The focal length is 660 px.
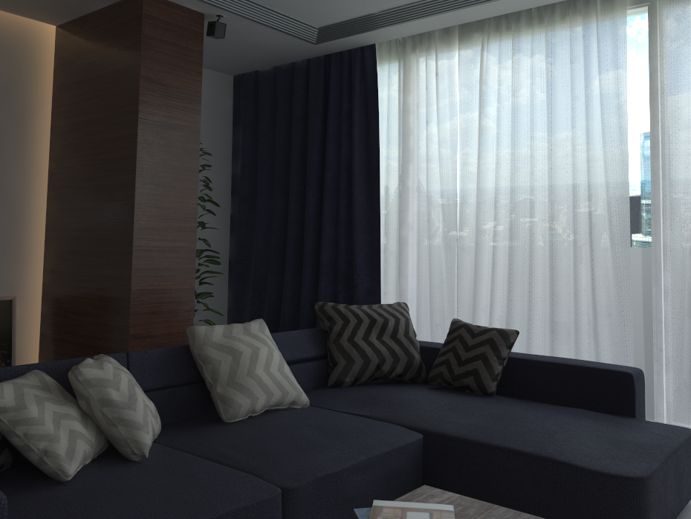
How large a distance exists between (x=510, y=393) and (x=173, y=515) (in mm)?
2073

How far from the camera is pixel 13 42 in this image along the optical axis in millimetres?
4347

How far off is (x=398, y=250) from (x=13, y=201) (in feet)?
8.65

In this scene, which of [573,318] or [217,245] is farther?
[217,245]

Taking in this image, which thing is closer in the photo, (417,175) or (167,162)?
(167,162)

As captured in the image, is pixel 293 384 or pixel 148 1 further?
pixel 148 1

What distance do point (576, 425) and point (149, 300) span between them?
2433 millimetres

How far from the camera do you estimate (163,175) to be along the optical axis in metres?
3.95

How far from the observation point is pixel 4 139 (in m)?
4.34

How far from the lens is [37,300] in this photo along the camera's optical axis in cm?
458

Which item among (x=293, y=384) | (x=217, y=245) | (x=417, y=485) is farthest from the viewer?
(x=217, y=245)

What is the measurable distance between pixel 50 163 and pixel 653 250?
386cm

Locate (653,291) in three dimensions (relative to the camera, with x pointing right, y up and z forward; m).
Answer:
(1.73, -0.18, 3.70)

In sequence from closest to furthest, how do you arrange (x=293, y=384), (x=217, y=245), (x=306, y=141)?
(x=293, y=384) → (x=306, y=141) → (x=217, y=245)

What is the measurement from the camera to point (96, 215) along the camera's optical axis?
4.06 metres

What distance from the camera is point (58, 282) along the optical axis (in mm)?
4339

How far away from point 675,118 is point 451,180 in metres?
1.44

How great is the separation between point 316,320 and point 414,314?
2.87 feet

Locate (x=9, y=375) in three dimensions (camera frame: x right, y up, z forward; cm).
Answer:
(-118, -41, 237)

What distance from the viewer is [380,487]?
2522 mm

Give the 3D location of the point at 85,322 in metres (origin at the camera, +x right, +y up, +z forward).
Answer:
(-1.60, -0.38, 4.11)

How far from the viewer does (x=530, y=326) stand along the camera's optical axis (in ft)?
13.3

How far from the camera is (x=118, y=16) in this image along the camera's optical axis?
3.95 metres
